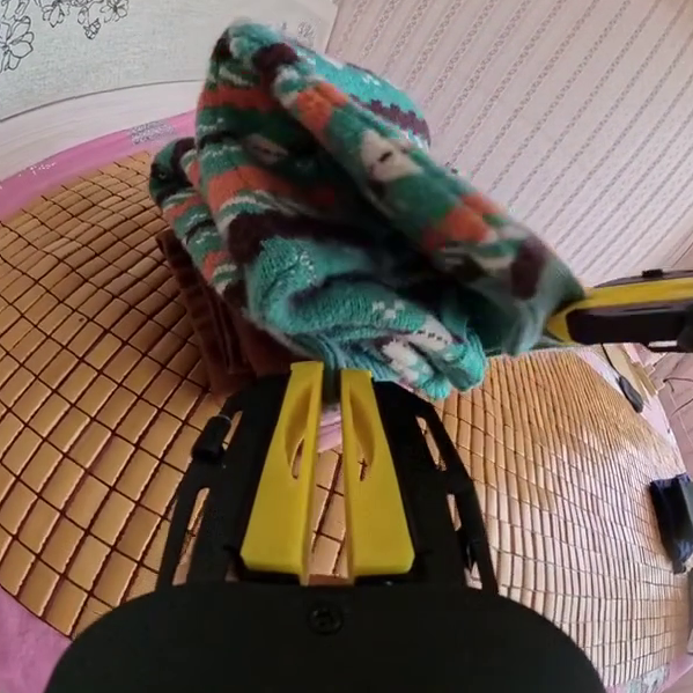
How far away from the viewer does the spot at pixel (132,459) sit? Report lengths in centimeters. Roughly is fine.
About 20 cm from the camera.

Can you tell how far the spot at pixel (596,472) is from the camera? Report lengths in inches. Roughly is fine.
It's 18 in away.

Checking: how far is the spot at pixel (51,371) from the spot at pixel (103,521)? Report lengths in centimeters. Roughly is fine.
Approximately 13 cm.

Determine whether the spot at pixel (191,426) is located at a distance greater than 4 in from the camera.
Yes.

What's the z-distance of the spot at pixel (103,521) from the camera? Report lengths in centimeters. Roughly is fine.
Close to 16 cm.

